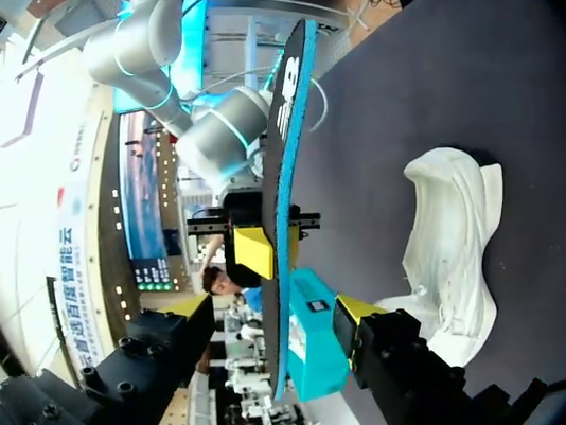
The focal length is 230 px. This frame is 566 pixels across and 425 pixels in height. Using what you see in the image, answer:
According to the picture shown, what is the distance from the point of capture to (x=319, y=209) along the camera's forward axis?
0.701m

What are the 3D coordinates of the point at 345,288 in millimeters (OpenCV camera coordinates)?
(166, 202, 557)

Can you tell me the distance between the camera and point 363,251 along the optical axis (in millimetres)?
476

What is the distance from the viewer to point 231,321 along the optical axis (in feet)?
22.083

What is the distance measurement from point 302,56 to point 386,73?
359mm

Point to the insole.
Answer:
(279, 217)

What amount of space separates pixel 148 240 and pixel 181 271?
155.3cm

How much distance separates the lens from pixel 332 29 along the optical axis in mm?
1605

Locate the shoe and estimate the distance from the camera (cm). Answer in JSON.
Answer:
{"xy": [456, 240], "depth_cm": 17.1}

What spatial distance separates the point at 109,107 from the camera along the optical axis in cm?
456.9

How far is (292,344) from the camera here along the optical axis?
0.682 m

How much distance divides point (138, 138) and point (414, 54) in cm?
728.5

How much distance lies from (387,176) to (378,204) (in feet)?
0.193

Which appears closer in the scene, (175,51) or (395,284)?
(175,51)

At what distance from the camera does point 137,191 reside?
5836 mm

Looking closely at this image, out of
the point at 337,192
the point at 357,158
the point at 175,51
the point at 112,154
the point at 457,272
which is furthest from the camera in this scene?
the point at 112,154

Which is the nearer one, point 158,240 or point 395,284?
point 395,284

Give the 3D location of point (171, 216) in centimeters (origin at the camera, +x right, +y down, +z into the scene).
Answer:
(-347.9, 13.5, 638.8)

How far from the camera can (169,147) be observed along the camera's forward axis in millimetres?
5943
